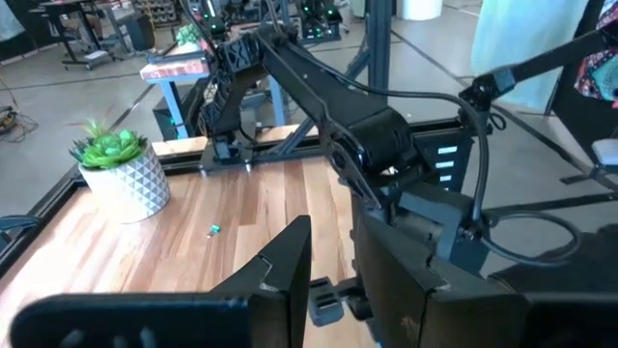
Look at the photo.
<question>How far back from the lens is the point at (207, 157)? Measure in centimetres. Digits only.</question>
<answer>76.2</answer>
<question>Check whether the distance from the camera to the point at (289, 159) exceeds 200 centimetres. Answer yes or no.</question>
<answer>No.</answer>
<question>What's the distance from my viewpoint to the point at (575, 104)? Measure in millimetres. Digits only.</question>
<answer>2155</answer>
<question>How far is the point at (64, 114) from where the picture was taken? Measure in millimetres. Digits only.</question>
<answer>3601</answer>
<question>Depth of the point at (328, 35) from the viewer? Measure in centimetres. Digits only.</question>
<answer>171.6</answer>
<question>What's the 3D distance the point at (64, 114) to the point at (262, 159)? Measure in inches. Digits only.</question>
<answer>158.3</answer>
